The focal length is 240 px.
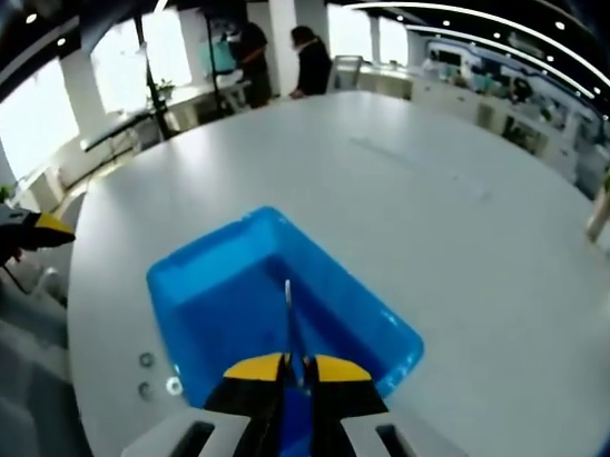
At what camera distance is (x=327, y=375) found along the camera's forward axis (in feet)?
0.257

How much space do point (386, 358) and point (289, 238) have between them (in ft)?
0.390

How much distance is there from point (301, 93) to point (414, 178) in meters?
1.496

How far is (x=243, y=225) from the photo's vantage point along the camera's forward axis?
19.6 centimetres

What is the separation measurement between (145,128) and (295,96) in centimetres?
132.1

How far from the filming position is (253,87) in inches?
77.78

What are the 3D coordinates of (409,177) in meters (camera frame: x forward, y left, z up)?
(0.345, -0.165, 0.082)

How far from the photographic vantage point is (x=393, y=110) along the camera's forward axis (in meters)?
0.676

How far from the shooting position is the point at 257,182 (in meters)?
0.346

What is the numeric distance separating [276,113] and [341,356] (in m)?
0.687

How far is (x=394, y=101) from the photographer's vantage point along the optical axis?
0.806 m

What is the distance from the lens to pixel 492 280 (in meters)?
0.192

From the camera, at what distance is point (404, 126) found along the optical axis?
1.795ft

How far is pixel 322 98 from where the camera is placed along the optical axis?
82.2 cm

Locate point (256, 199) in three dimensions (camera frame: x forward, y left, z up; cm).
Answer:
(31.2, 6.5, 3.9)

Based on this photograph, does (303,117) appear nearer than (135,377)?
No

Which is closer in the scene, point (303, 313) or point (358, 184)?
point (303, 313)

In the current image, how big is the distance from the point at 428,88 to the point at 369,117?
78.04 inches

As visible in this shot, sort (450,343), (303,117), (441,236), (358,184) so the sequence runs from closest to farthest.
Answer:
(450,343) → (441,236) → (358,184) → (303,117)

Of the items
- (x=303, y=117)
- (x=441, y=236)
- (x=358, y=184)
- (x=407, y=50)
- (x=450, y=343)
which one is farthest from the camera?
(x=407, y=50)

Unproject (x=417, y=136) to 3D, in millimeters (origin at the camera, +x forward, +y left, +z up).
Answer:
(492, -272, 224)

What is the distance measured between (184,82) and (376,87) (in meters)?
2.788

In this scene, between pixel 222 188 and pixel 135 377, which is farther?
pixel 222 188
